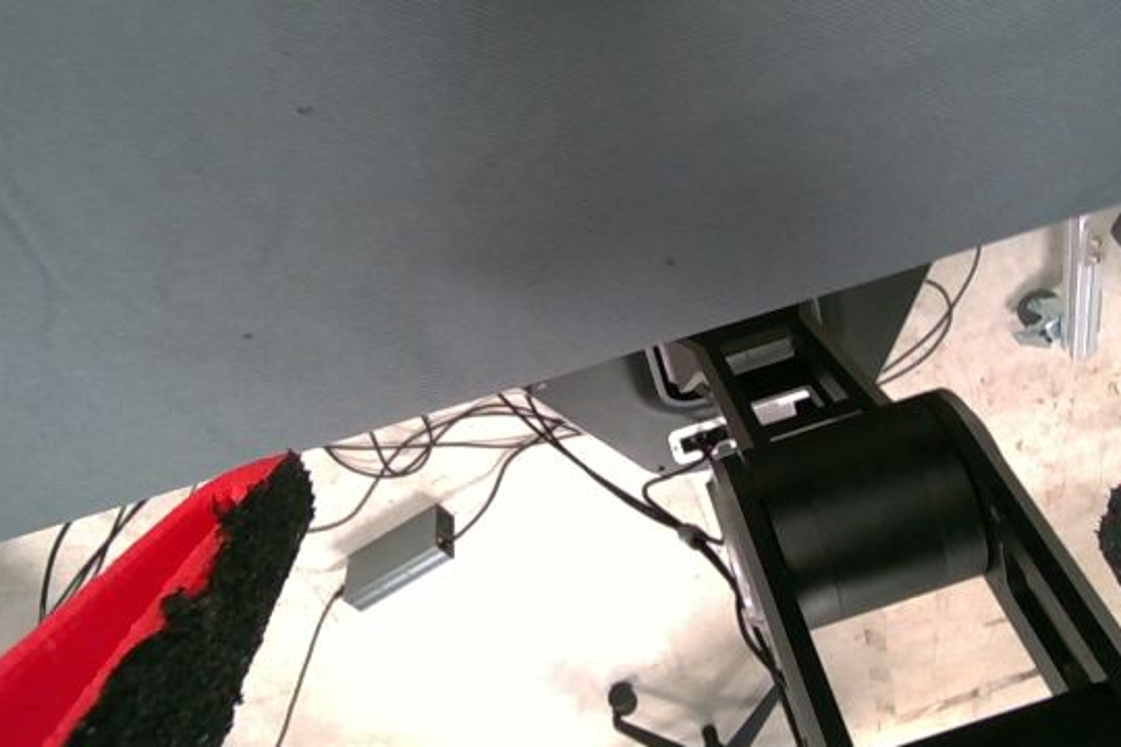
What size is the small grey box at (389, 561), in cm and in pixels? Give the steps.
True span ≈ 22.3 cm
Edges: (345, 588), (451, 526)
Span in pixels = √((451 − 345)² + (588 − 526)²) = 123 px
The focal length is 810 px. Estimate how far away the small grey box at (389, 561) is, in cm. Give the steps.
Depth = focal length × true span / span in pixels = 810 × 22.3 / 123 = 146.9 cm
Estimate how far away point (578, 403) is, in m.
0.957
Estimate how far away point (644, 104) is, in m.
0.186
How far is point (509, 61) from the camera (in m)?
0.175
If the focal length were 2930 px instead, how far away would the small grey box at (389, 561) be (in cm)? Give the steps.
Depth = focal length × true span / span in pixels = 2930 × 22.3 / 123 = 531.2 cm
